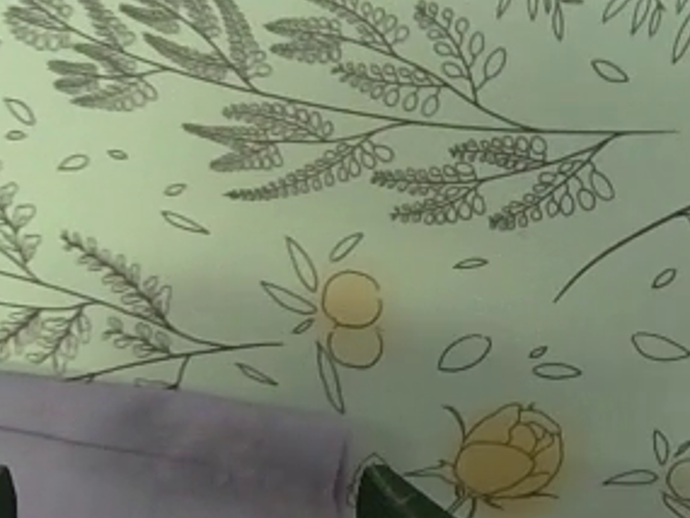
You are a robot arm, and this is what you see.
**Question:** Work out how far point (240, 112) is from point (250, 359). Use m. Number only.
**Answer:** 0.044

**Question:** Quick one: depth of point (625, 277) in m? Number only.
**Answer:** 0.162

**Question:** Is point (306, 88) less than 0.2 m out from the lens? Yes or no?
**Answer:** Yes.

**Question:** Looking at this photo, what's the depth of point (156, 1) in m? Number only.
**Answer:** 0.168

